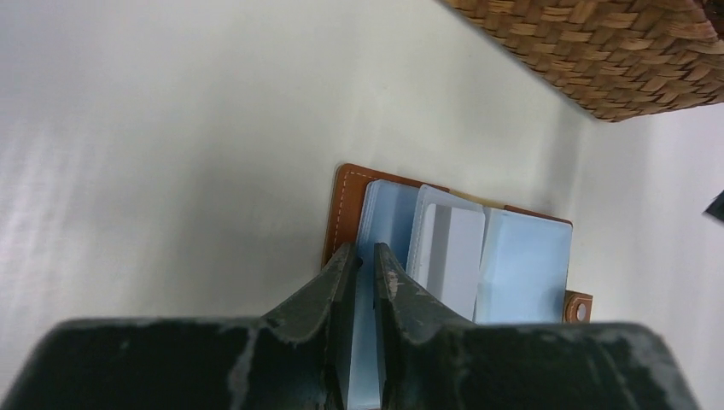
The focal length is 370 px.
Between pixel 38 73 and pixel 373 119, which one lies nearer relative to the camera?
pixel 38 73

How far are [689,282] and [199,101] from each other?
1.490ft

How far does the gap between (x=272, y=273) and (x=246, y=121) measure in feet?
0.182

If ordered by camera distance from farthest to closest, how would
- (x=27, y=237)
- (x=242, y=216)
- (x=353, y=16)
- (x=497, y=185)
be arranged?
(x=497, y=185) → (x=353, y=16) → (x=242, y=216) → (x=27, y=237)

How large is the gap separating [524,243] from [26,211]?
0.662ft

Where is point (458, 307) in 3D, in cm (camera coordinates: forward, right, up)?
(16.7, 4.1, -4.6)

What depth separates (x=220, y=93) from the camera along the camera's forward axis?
0.124m

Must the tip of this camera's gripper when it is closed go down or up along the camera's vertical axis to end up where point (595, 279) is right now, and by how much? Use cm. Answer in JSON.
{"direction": "down", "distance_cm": 3.4}

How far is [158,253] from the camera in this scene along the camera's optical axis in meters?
0.116

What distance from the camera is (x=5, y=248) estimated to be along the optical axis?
9.7cm

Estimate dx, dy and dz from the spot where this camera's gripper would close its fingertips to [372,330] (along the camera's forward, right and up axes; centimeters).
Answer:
(0.0, 0.4, -3.2)

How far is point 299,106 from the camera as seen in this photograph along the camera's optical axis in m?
0.140

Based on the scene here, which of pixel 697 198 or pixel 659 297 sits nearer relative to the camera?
pixel 659 297

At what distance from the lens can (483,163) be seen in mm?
195

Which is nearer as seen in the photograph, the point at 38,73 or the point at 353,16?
the point at 38,73

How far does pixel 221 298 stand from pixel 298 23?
4.10 inches

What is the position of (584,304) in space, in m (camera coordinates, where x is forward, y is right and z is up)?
(0.212, 0.126, -0.057)

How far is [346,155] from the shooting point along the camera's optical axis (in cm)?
15.1

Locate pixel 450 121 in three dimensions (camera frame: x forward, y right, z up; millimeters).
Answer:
(181, 41, 42)

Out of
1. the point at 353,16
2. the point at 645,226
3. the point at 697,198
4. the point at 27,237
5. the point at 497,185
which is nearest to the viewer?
the point at 27,237

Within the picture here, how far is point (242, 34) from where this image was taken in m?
0.127

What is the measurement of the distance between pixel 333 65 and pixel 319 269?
0.081 m

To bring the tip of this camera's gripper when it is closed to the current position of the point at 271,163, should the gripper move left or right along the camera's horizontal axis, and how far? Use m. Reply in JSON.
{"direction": "left", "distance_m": 0.033}

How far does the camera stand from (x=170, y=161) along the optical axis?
0.117m

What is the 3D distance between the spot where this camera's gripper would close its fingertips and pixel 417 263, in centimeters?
2.4

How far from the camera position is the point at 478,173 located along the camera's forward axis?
19.3 cm

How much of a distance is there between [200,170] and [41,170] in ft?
0.132
